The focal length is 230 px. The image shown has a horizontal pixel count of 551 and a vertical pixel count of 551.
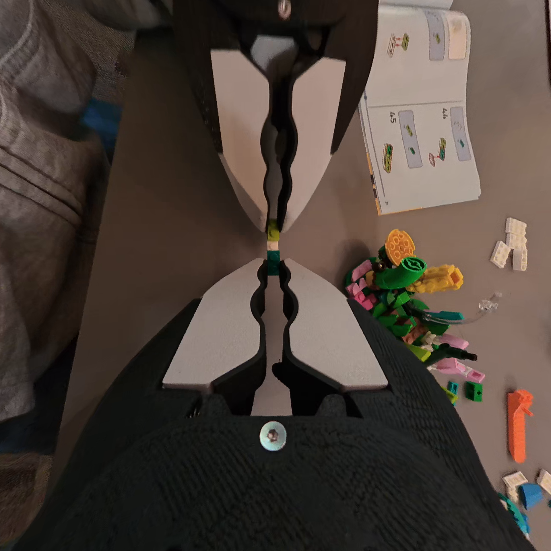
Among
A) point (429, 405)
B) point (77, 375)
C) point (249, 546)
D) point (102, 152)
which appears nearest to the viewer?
point (249, 546)

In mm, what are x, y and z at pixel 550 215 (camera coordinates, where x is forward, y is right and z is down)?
(271, 322, -70)

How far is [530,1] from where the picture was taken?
274mm

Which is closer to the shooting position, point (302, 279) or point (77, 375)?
point (302, 279)

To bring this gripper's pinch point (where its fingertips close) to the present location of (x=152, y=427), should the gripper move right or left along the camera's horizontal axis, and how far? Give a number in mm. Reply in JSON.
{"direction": "left", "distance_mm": 28}

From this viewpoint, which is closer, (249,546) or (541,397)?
(249,546)

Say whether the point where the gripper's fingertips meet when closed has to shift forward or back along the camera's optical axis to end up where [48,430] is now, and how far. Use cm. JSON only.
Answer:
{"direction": "forward", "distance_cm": 9.1}

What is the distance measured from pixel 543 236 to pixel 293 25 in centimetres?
35.0

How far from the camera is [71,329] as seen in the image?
214 millimetres

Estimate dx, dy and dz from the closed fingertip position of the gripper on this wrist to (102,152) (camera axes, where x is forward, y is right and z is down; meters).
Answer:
(0.061, -0.153, -0.101)

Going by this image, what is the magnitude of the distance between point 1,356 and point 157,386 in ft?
0.470

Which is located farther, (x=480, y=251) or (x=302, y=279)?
(x=480, y=251)

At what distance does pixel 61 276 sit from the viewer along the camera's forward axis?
0.179 metres

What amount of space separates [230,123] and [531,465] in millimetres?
430

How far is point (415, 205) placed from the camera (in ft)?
0.737

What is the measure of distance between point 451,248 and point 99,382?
1.054ft

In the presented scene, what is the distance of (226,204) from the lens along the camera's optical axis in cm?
18.0

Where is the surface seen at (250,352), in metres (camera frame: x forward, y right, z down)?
(0.072, -0.008, 0.024)

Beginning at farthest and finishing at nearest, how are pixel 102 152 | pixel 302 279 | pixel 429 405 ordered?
pixel 102 152 > pixel 302 279 > pixel 429 405

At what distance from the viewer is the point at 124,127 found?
0.536 feet

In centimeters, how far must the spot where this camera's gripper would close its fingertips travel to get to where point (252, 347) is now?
7.7

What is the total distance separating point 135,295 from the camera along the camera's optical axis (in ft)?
0.531

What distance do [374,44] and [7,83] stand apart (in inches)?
7.46

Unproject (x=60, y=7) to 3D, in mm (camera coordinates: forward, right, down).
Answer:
(757, -705, -878)

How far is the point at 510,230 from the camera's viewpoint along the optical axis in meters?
0.250

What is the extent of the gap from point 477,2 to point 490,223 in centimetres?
24.4

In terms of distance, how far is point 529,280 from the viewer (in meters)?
0.259
